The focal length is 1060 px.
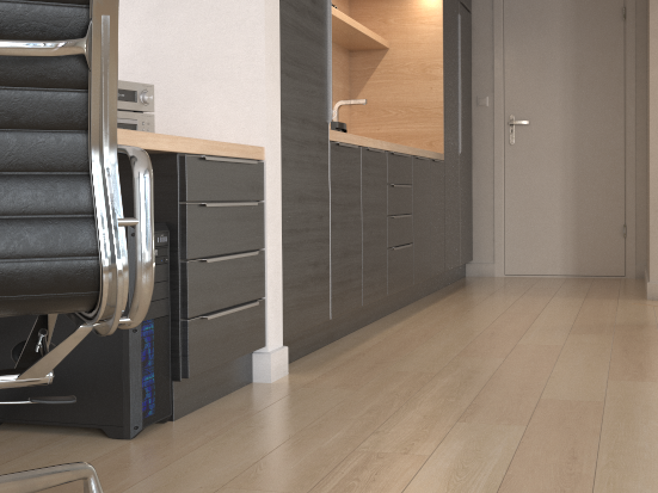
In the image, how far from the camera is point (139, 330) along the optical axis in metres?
2.57

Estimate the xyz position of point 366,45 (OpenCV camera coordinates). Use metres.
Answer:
(0.23, -1.23, 6.49)

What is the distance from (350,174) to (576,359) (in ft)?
3.91

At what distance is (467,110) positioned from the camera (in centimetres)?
750

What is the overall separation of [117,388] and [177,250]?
404 mm

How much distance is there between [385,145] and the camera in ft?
16.4

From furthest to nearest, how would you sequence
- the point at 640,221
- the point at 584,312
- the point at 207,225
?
the point at 640,221 > the point at 584,312 > the point at 207,225

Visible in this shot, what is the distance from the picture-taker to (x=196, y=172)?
2.82 m

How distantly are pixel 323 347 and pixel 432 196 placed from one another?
226 centimetres

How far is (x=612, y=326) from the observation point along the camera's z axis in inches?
188

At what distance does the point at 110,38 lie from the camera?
1424mm

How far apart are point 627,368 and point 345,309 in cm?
117

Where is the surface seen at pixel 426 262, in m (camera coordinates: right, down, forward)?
(0.55, 0.09, 6.03)

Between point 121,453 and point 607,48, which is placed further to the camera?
point 607,48

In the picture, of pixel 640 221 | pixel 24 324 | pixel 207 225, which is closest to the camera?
pixel 24 324

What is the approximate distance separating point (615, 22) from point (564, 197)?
127 centimetres

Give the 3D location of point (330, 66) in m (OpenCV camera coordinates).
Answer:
(0.00, -0.69, 4.05)

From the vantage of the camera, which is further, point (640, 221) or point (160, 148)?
point (640, 221)

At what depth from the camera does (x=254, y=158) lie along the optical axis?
3258mm

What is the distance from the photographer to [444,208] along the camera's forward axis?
6.60 m

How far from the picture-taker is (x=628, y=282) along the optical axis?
23.5 ft

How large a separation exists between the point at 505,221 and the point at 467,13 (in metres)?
1.51
